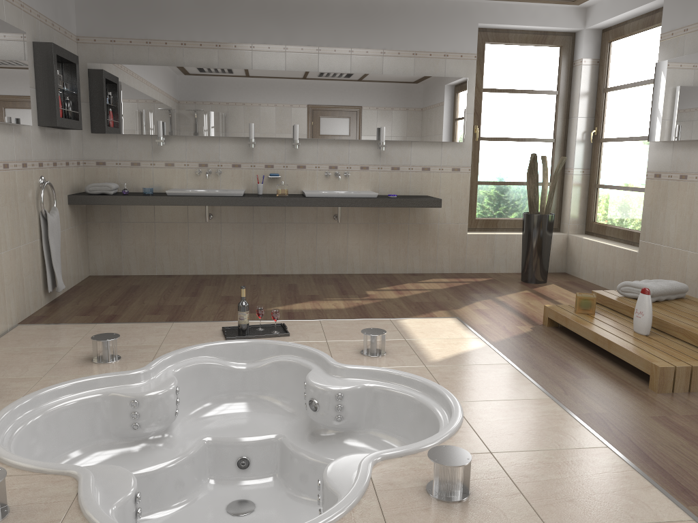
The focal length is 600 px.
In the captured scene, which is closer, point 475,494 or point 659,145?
point 475,494

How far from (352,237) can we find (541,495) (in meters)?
4.03

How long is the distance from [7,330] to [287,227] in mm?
2640

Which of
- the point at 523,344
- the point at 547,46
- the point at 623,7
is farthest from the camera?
the point at 547,46

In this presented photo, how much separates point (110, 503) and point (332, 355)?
163 cm

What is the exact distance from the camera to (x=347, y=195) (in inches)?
214

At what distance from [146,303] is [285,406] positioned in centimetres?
165

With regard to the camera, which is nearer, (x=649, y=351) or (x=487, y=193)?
(x=649, y=351)

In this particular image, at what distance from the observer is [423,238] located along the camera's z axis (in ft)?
19.7

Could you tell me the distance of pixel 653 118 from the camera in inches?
185

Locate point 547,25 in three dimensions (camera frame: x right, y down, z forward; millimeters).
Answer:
(1905, -2272, 5815)

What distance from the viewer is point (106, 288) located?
5119mm

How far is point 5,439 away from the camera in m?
2.50

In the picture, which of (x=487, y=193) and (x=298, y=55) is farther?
(x=487, y=193)

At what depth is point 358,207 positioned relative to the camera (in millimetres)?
5871

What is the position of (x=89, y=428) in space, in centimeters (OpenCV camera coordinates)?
(-128, 82, 299)

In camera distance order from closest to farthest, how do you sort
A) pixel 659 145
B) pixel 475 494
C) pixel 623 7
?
pixel 475 494
pixel 659 145
pixel 623 7

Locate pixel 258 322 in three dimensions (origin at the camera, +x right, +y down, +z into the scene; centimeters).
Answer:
(-63, 42, 416)

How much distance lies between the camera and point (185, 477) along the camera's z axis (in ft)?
10.2

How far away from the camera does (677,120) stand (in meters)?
4.43

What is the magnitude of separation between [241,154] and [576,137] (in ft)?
10.9

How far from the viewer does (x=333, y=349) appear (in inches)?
142

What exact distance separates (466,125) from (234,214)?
2.39 metres
